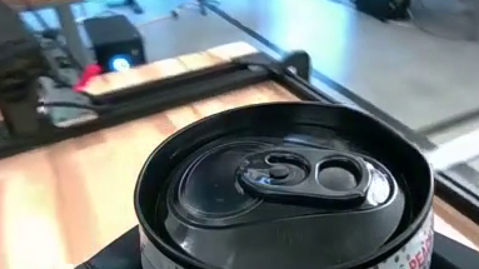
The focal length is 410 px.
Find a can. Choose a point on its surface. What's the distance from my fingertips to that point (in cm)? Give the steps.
Where the fingertips would meet: at (290, 234), depth ~ 10.9 cm
Can: at (283, 194), depth ~ 7.6 cm
Forward = object depth - fingertip depth = 7.6 - 10.9 = -3.3 cm
Right of the fingertips ~ -0.5 cm
Down from the fingertips ~ -1.3 cm
Straight-line distance = sqrt(forward**2 + right**2 + down**2) = sqrt((-3.3)**2 + (-0.5)**2 + (-1.3)**2) = 3.6 cm
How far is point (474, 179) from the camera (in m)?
1.636
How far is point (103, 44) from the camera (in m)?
1.847
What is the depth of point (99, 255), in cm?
7.9
